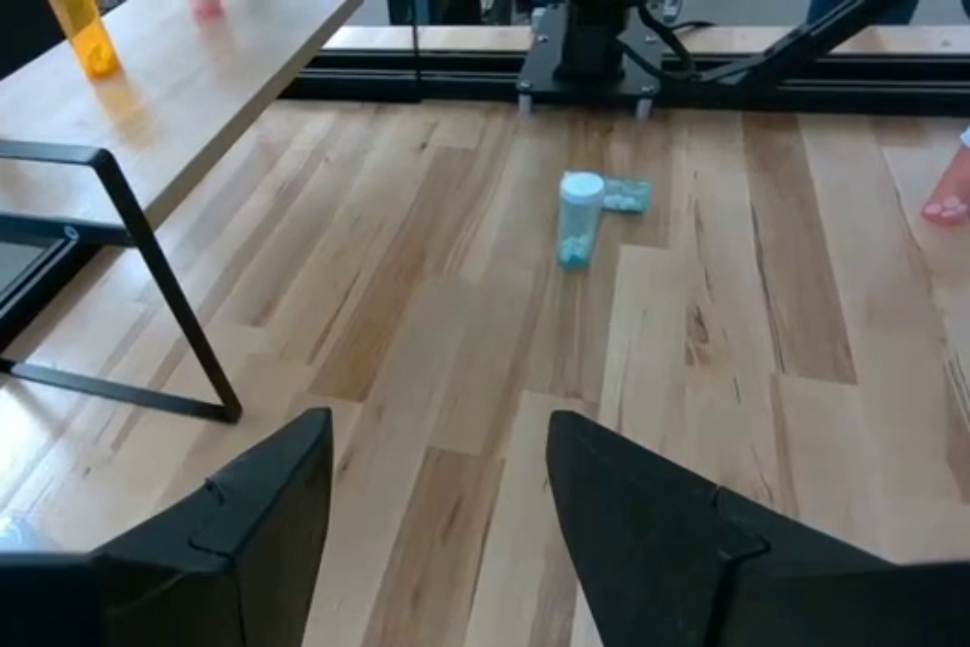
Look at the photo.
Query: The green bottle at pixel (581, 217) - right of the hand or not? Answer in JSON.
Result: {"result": true}
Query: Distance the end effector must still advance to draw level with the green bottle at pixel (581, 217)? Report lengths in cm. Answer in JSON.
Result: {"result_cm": 29.3}
